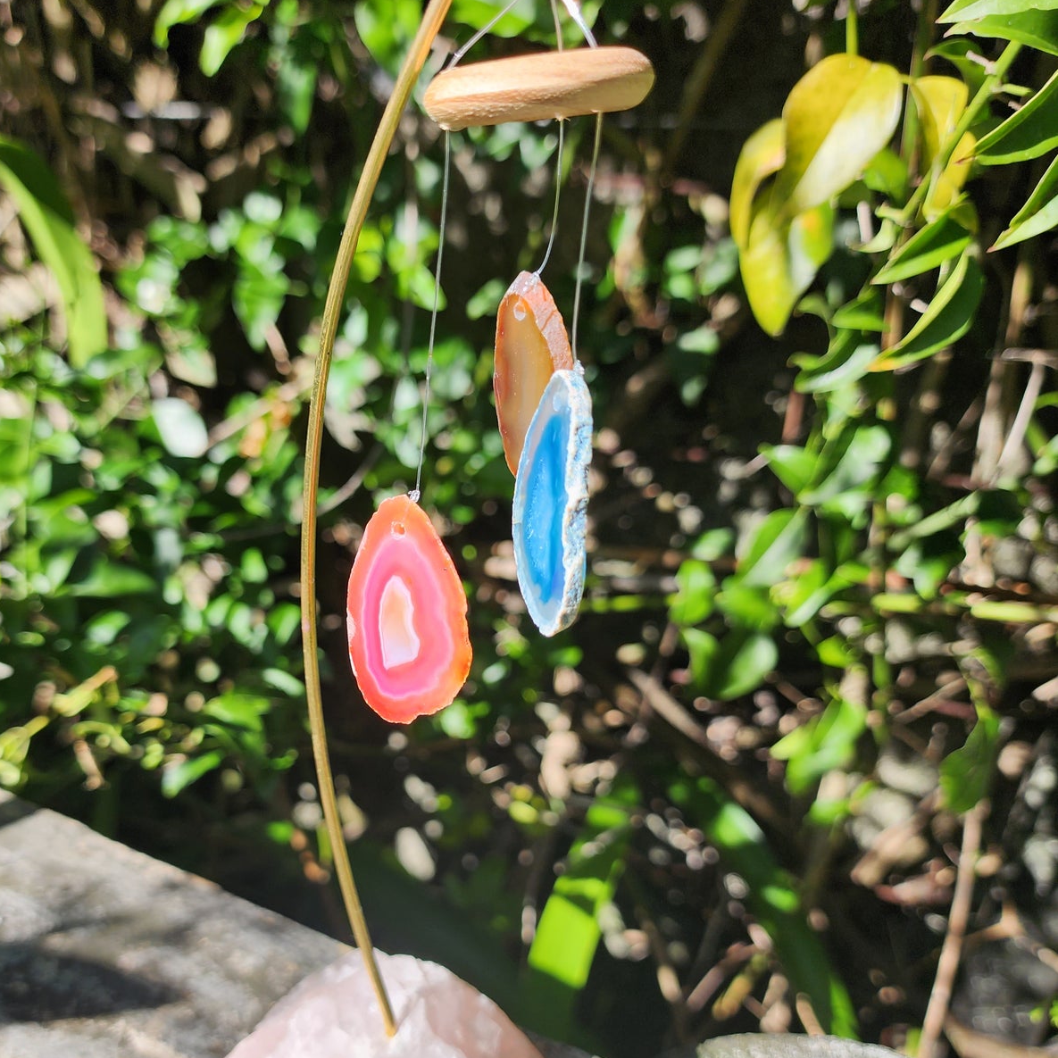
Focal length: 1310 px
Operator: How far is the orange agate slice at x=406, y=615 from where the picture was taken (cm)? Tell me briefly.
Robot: Looks like 31.2 centimeters.
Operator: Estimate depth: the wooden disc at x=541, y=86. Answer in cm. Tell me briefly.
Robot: I'd say 24.5 centimeters.
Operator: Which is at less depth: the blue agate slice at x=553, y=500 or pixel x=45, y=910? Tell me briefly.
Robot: The blue agate slice at x=553, y=500 is nearer.
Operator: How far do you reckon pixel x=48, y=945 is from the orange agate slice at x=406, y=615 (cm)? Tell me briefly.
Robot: roughly 20.0 centimeters
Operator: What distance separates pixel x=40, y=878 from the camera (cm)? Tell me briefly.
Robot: 46.4 centimeters from the camera.
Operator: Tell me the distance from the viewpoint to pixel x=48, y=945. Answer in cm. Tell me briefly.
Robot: Looks like 43.4 centimeters.
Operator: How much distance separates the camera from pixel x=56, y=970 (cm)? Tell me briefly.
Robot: 42.2 centimeters or so.
